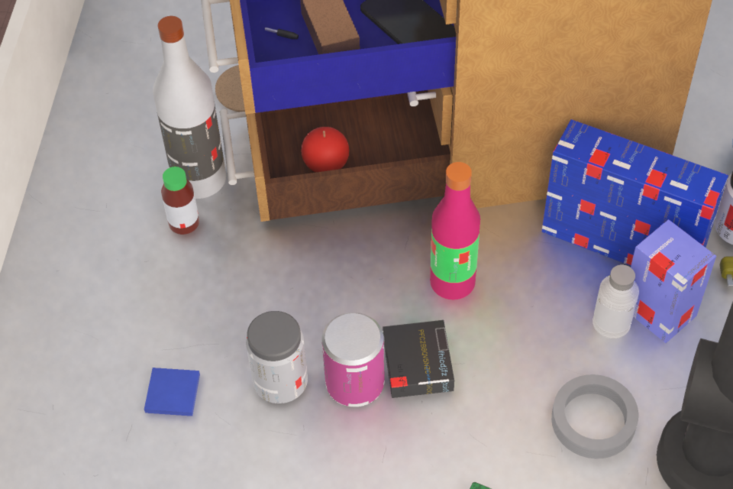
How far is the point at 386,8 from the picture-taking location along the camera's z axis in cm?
176.7

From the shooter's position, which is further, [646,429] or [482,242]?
[482,242]

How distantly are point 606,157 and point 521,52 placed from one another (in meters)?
0.18

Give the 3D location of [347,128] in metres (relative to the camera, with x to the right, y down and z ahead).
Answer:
(-0.027, -0.164, 1.952)

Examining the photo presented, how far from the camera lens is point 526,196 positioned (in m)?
1.88

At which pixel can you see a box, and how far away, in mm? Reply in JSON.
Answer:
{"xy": [670, 280], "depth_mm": 1660}

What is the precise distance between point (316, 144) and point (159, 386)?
39.3 centimetres

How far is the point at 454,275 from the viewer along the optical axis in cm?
175.3

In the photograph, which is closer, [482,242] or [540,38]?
[540,38]

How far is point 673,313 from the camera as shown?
5.570ft

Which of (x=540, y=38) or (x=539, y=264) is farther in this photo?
(x=539, y=264)

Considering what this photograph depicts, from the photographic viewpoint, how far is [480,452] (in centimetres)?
167.0

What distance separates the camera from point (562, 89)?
67.33 inches

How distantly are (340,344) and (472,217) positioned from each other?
0.741 feet

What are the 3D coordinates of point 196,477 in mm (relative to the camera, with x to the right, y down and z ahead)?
(-205, 280, 1659)

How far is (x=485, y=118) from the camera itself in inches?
68.19

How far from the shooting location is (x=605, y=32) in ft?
5.37

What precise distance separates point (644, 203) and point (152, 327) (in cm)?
64.7
